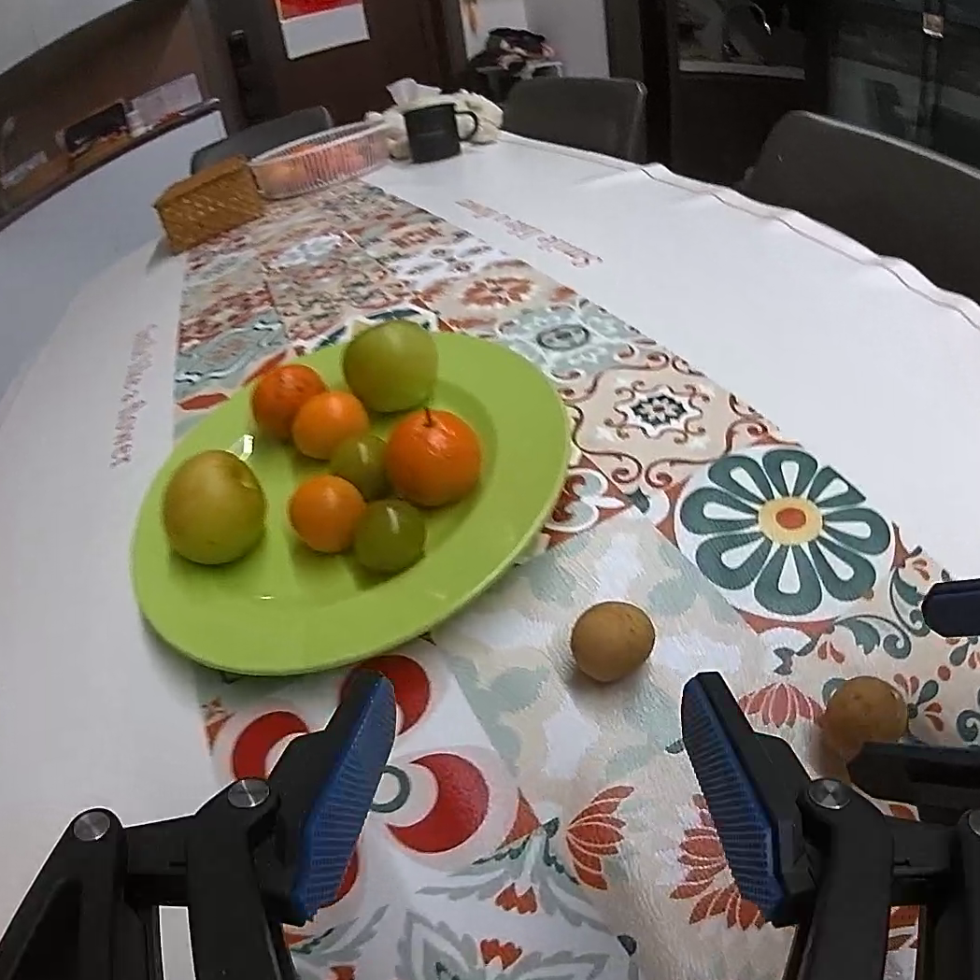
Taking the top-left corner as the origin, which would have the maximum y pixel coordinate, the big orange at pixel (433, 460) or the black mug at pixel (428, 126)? the big orange
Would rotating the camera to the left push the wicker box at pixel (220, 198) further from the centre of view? no
